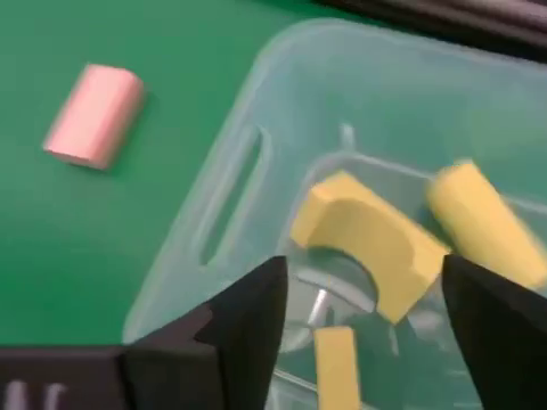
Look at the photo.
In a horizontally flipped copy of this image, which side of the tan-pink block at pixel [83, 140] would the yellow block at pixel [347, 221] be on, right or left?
left

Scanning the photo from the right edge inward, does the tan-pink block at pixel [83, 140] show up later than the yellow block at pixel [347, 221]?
yes

